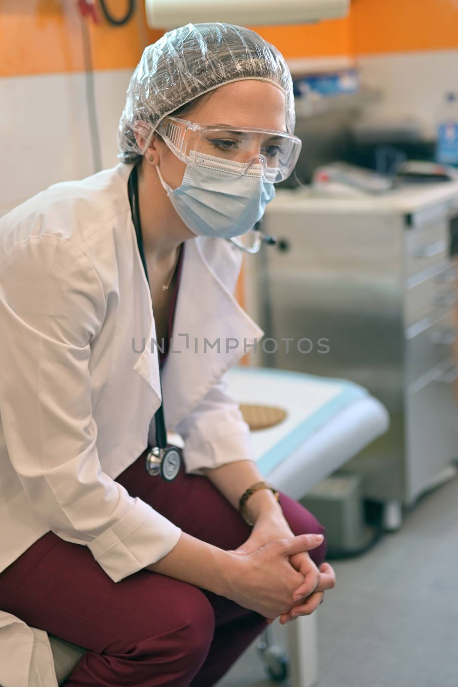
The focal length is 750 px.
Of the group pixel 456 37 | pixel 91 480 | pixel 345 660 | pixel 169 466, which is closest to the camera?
pixel 91 480

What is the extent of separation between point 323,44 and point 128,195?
193cm

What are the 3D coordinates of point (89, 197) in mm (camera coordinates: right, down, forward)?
(-216, -227, 1157)

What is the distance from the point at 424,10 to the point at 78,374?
2.43 m

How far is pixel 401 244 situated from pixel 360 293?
200 millimetres

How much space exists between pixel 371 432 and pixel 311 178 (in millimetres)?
1153

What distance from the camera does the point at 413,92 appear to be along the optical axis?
2992mm

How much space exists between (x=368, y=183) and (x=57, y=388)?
5.39 feet

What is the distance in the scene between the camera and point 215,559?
113cm

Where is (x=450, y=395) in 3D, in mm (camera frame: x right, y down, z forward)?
(728, 170, 2451)

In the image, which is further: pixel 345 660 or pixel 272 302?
pixel 272 302

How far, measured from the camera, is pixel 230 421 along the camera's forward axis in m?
1.42

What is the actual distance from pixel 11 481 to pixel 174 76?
0.67 m

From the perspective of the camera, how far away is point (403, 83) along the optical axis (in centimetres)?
301

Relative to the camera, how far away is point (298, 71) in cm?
261

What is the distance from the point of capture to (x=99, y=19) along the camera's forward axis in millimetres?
1876

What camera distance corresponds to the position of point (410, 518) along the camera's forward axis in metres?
2.36

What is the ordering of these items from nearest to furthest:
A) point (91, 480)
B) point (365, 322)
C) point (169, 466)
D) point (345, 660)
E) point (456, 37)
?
point (91, 480)
point (169, 466)
point (345, 660)
point (365, 322)
point (456, 37)

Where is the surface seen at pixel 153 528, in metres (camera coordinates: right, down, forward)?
(-0.11, 0.28, 1.11)

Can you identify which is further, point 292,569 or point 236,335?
point 236,335

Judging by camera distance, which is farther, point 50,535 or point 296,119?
point 296,119

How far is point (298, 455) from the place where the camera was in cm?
165

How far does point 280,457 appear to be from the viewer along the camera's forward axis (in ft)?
5.31
